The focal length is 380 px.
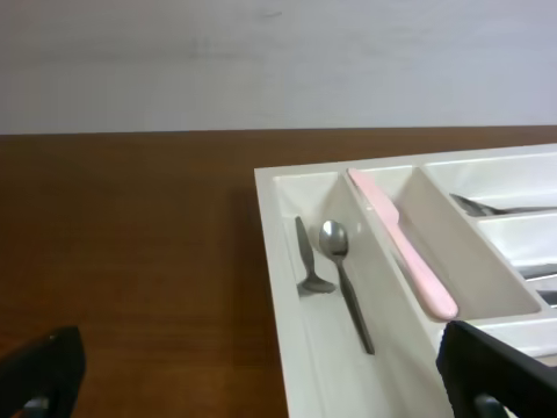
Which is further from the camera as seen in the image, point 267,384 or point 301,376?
point 267,384

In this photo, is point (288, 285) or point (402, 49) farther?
point (402, 49)

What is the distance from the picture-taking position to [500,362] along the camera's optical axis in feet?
0.242

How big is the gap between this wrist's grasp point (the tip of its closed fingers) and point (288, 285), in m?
0.184

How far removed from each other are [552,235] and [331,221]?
0.642 feet

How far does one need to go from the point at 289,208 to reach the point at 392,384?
0.205m

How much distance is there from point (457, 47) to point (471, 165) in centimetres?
22.5

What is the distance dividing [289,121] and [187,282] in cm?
35.1

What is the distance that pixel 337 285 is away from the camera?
1.096 ft

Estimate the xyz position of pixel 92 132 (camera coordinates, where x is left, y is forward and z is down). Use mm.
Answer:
(318, 629, -130)

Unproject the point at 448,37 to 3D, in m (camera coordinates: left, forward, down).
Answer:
(-0.236, 0.530, -0.239)

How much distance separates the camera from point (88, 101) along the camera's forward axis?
23.55 inches

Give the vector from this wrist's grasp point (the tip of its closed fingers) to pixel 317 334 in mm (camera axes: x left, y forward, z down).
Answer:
(-34, 197, 63)

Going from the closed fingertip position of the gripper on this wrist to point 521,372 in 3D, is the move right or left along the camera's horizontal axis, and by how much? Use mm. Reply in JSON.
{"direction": "right", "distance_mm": 48}

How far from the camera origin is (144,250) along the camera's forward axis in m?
0.378

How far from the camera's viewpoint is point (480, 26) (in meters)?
0.521

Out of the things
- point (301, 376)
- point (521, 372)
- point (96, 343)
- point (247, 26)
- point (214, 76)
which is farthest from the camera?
point (214, 76)

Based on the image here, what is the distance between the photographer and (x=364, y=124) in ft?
1.980

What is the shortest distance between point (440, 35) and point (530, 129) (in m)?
0.208

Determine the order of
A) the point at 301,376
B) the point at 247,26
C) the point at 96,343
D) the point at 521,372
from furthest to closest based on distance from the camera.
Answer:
the point at 247,26 > the point at 96,343 > the point at 301,376 > the point at 521,372

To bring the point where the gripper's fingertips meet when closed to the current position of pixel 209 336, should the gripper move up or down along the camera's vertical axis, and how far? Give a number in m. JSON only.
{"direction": "down", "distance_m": 0.065}

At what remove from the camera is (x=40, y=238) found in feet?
1.305

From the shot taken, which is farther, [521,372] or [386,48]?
[386,48]

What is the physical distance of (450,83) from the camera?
564 mm

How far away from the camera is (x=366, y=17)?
0.520 m

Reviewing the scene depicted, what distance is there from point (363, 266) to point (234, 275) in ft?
0.380

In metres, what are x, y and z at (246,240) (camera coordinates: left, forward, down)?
(0.033, 0.386, 0.033)
